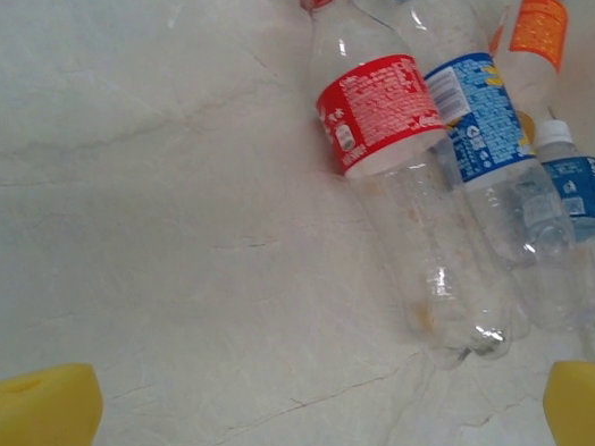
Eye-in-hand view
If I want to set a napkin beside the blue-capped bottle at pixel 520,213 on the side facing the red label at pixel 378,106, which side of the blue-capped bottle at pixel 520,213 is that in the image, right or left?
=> left
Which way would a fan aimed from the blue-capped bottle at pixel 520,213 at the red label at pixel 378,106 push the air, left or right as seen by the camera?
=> left
